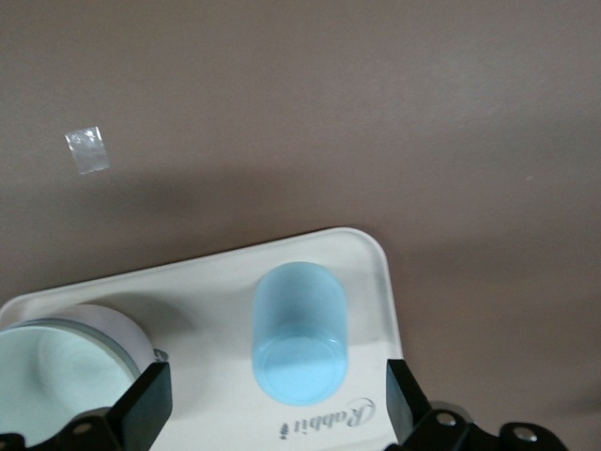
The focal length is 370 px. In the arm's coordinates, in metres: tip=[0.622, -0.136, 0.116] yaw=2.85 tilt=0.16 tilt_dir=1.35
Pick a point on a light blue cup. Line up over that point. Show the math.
Light blue cup: pixel (301, 333)
Spot straight below the gripper: (284, 315)
Offset right in the image ≈ 0.010 m
Offset up in the image ≈ -0.002 m
Image right, in the arm's axes = (cos(yaw), sin(yaw)) = (cos(2.85), sin(2.85)) = (-0.958, 0.287)
Image up, in the arm's axes = (-sin(yaw), cos(yaw)) = (-0.287, -0.958)
Move = offset right × image right + offset up × image up = 0.010 × (-0.958, 0.287) + (-0.002) × (-0.287, -0.958) = (-0.009, 0.005) m
Target = tip + move = (0.622, -0.136) + (-0.009, 0.005) = (0.613, -0.131) m
Length of the move = √((-0.009)² + 0.005²) = 0.010 m
Already lined up (within 0.02 m)? 0.010 < 0.02, so yes
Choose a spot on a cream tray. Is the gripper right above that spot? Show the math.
Cream tray: pixel (198, 283)
Spot straight below the gripper: (284, 315)
Offset right in the image ≈ -0.070 m
Offset up in the image ≈ -0.007 m (as if seen from straight overhead; perspective puts the point's pixel above the landing spot)
Image right, in the arm's axes = (cos(yaw), sin(yaw)) = (cos(2.85), sin(2.85)) = (-0.958, 0.287)
Image up, in the arm's axes = (-sin(yaw), cos(yaw)) = (-0.287, -0.958)
Move = offset right × image right + offset up × image up = -0.070 × (-0.958, 0.287) + (-0.007) × (-0.287, -0.958) = (0.069, -0.013) m
Target = tip + move = (0.622, -0.136) + (0.069, -0.013) = (0.691, -0.149) m
Length of the move = √(0.069² + (-0.013)²) = 0.070 m
Lined up (within 0.02 m)? 0.070 ≥ 0.02, so no
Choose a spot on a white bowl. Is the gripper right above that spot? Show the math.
White bowl: pixel (67, 367)
Spot straight below the gripper: (284, 315)
Offset right in the image ≈ -0.173 m
Offset up in the image ≈ -0.068 m
Image right, in the arm's axes = (cos(yaw), sin(yaw)) = (cos(2.85), sin(2.85)) = (-0.958, 0.287)
Image up, in the arm's axes = (-sin(yaw), cos(yaw)) = (-0.287, -0.958)
Move = offset right × image right + offset up × image up = -0.173 × (-0.958, 0.287) + (-0.068) × (-0.287, -0.958) = (0.185, 0.015) m
Target = tip + move = (0.622, -0.136) + (0.185, 0.015) = (0.807, -0.121) m
Length of the move = √(0.185² + 0.015²) = 0.186 m
Lined up (within 0.02 m)? 0.186 ≥ 0.02, so no
